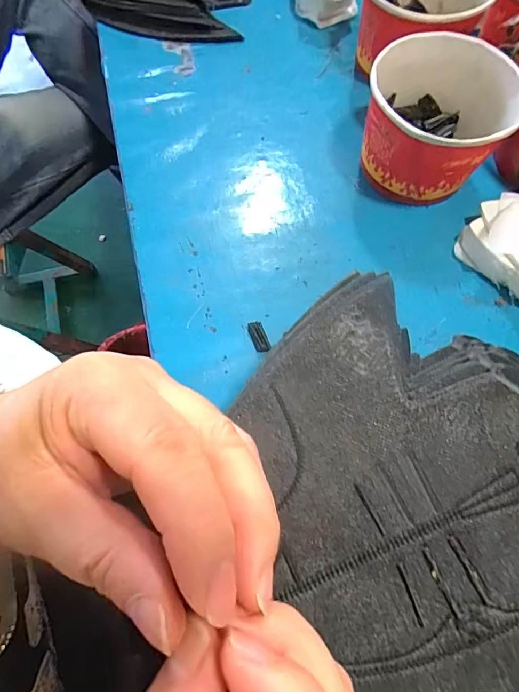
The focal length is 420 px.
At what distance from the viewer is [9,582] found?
176mm

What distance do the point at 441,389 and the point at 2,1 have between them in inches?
32.66

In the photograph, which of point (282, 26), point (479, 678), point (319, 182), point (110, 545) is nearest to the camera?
point (110, 545)

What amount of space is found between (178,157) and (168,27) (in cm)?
16.5

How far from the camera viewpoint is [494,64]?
34.7cm

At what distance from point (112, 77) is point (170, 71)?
58 mm

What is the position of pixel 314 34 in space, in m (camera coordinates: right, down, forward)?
(0.061, -0.345, 0.455)

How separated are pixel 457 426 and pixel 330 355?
6.3 cm

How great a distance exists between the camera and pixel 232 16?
45.4cm

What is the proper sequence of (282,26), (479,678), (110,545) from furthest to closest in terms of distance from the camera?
(282,26) → (479,678) → (110,545)

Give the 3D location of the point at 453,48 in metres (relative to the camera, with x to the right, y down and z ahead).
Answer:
(0.159, -0.245, 0.341)

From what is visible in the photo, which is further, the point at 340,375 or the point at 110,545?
the point at 340,375

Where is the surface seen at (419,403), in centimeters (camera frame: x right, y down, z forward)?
(7.3, 2.6, 19.7)

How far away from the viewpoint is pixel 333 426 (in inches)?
7.65

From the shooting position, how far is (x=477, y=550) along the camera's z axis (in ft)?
0.584

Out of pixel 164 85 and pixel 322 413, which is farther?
pixel 164 85

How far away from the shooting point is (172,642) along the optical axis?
0.353 feet

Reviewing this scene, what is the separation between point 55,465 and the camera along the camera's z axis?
12.7 centimetres

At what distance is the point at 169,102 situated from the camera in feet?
1.336

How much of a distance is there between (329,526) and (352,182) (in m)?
0.308

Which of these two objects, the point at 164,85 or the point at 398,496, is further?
the point at 164,85

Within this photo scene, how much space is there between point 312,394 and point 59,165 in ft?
1.970

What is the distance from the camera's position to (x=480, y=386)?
193 millimetres
